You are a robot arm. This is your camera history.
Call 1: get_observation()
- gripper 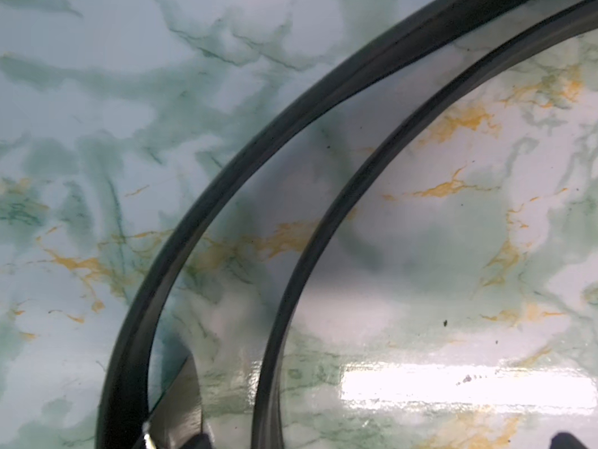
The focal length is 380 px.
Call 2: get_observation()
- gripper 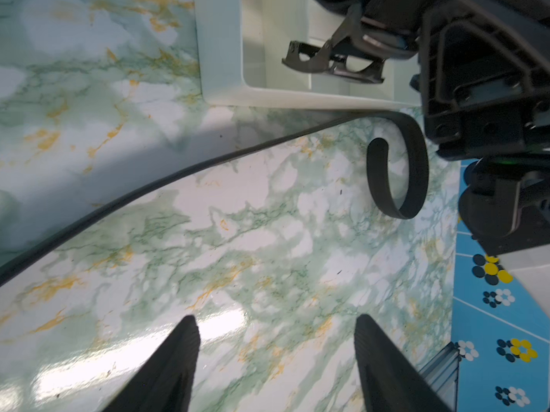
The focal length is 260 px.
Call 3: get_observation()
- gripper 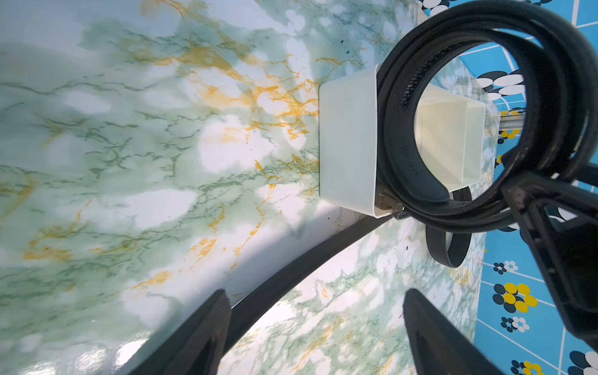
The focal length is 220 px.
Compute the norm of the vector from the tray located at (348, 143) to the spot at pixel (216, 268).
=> 14.7cm.
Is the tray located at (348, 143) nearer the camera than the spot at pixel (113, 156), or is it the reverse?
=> The spot at pixel (113, 156).
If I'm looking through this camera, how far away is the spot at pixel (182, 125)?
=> 15.6cm.
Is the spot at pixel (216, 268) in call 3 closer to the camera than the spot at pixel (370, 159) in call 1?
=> No.
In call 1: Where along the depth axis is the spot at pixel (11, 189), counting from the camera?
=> 15.3cm.
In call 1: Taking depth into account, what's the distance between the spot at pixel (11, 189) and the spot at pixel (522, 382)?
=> 20.0cm.
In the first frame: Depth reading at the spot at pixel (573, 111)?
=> 12.4cm.
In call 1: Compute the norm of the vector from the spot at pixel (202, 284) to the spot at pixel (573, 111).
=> 14.9cm.
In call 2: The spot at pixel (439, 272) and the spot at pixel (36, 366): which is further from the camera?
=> The spot at pixel (439, 272).
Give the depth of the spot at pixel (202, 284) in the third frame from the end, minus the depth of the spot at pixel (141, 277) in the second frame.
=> -6.5cm.
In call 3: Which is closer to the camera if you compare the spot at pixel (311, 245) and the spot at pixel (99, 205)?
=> The spot at pixel (99, 205).
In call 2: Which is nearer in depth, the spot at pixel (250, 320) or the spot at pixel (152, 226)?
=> The spot at pixel (152, 226).
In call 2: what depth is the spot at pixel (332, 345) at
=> 38.6cm.
